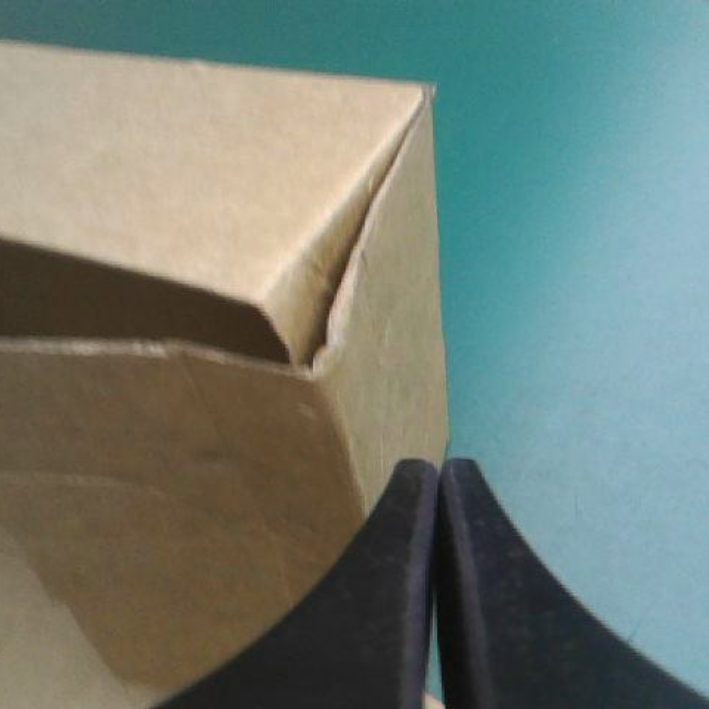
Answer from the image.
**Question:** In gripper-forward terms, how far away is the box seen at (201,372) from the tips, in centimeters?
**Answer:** 3 cm

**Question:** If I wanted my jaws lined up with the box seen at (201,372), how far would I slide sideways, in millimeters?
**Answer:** Left by 48 mm

